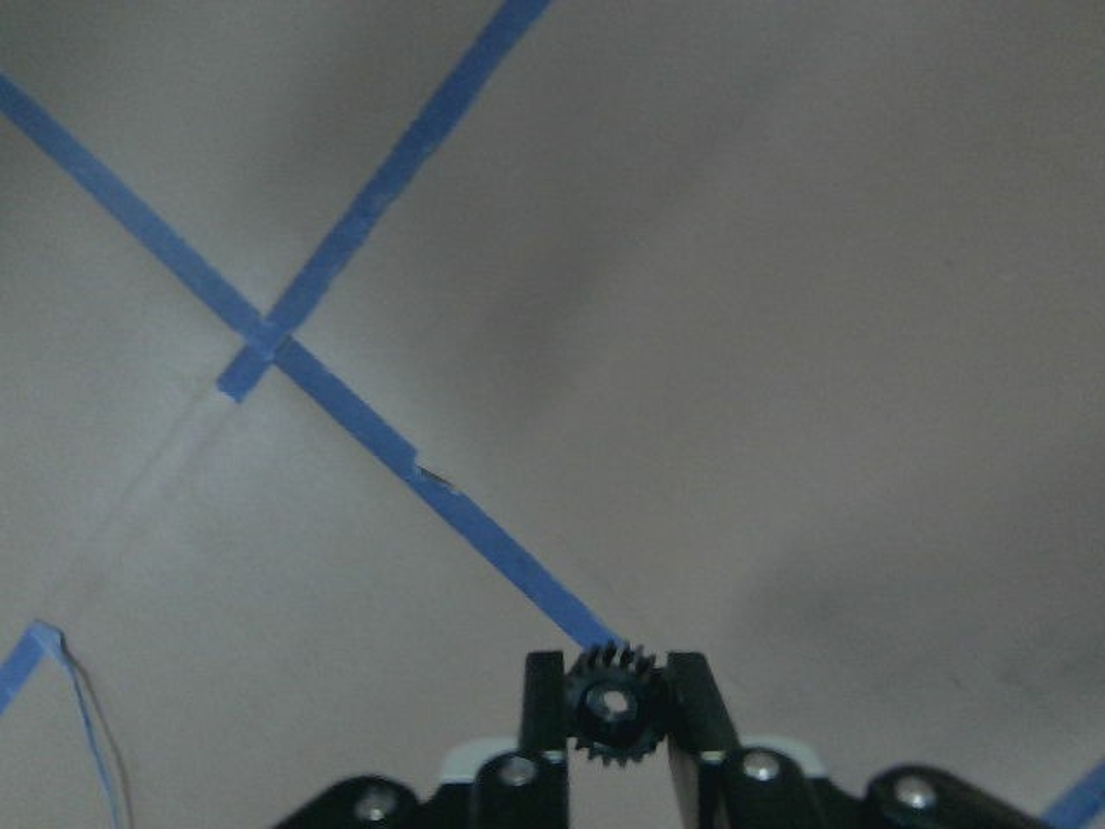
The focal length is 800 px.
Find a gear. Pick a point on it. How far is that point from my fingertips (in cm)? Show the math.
Where the fingertips would meet: at (615, 703), depth ≈ 16.0 cm
Gear: at (615, 689), depth ≈ 14.5 cm
Ahead = object depth - fingertip depth = 14.5 - 16.0 = -1.5 cm
Right of the fingertips ≈ -0.1 cm
Down from the fingertips ≈ -0.8 cm
Straight-line distance = sqrt(ahead^2 + right^2 + down^2) = sqrt((-1.5)^2 + (-0.1)^2 + (-0.8)^2) = 1.7 cm
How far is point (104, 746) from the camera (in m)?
0.26
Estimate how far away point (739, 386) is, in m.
0.21
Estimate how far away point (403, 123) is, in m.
0.22
